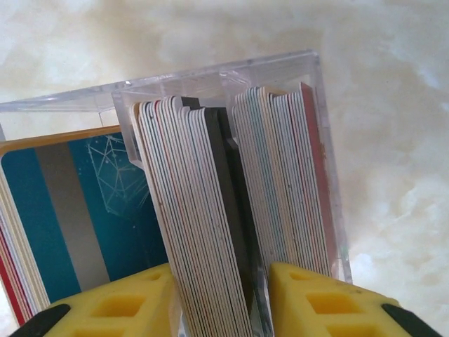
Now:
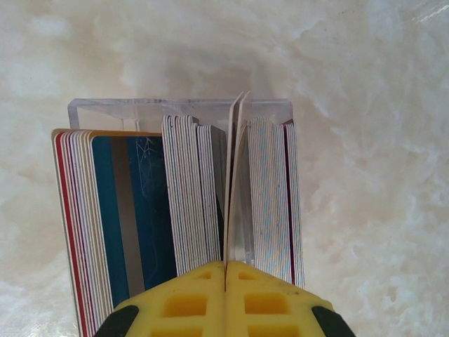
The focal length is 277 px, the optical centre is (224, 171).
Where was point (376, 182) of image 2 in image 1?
out of view
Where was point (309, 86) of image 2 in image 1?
[410, 43]
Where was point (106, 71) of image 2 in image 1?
[141, 45]
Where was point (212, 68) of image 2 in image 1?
[270, 30]
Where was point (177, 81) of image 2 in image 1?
[223, 51]
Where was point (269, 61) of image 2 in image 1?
[349, 13]
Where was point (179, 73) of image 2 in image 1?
[226, 41]
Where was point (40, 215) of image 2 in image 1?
hidden
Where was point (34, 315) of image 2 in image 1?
hidden
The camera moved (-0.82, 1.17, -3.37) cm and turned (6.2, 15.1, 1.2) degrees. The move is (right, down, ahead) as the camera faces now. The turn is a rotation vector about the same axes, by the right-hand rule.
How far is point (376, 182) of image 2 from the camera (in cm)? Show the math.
In image 1: out of view, so can't triangulate
Estimated depth ≈ 21.9 cm
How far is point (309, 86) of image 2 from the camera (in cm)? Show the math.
In image 1: (410, 43)
Lens distortion: small
Without the rotation = (410, 43) rotated by (-6.2, -15.1, -1.2) degrees = (311, 88)
Shift in x = 311 - 309 = 2 px, too small to triangulate
Estimated depth ≈ 19.7 cm
